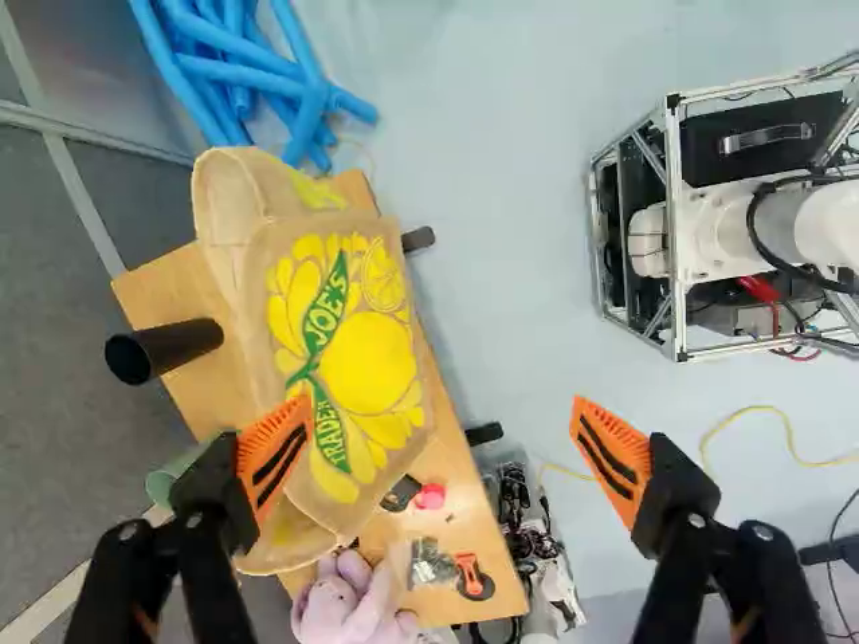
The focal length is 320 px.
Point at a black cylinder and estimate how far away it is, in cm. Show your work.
Pixel: (132, 362)
Opposite edges: (160, 327), (169, 370)
Apparent size = √((169 − 160)² + (370 − 327)²) = 44 px
Actual size ≈ 7.7 cm
Distance = focal length × actual size ÷ apparent size = 320 × 7.7 ÷ 44 = 56.0 cm
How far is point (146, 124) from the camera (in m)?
0.970
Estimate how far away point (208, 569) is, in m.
0.091
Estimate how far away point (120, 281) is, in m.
0.667
